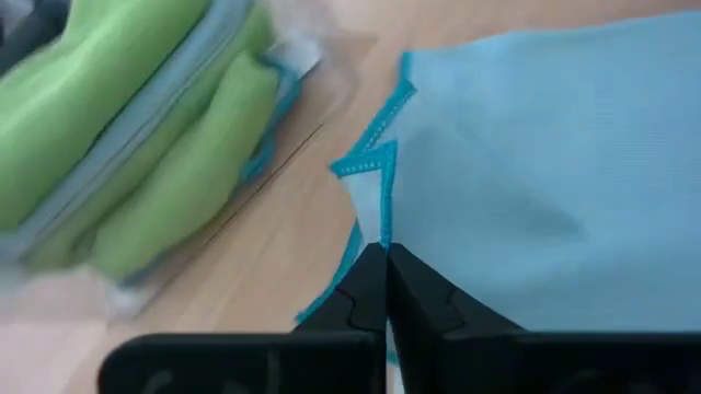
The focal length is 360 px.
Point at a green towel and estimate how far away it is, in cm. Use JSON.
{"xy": [183, 193], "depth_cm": 19.7}
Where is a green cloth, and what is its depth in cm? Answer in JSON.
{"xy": [57, 253], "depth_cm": 18.8}
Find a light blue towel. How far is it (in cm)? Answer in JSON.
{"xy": [519, 169], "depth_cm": 15.8}
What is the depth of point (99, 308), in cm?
24.0
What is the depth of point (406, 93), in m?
0.200
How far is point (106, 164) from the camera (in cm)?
18.4
